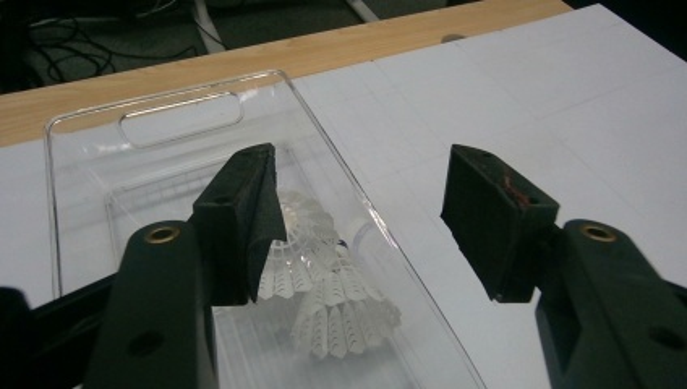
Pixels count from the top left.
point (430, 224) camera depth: 28.8 centimeters
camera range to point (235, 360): 21.7 centimeters
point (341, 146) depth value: 32.5 centimeters
